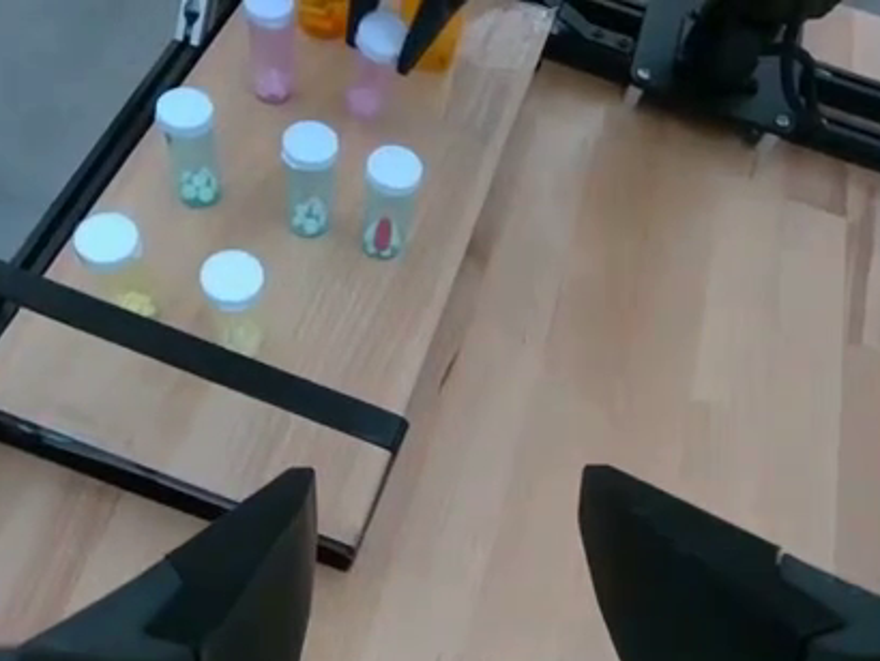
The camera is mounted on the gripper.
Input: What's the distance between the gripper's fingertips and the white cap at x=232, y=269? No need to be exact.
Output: 216 millimetres.
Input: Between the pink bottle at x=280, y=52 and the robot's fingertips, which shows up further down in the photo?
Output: The robot's fingertips.
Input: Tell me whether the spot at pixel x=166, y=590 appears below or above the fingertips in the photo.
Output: Below.
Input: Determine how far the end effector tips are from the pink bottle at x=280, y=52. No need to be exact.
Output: 359 millimetres.
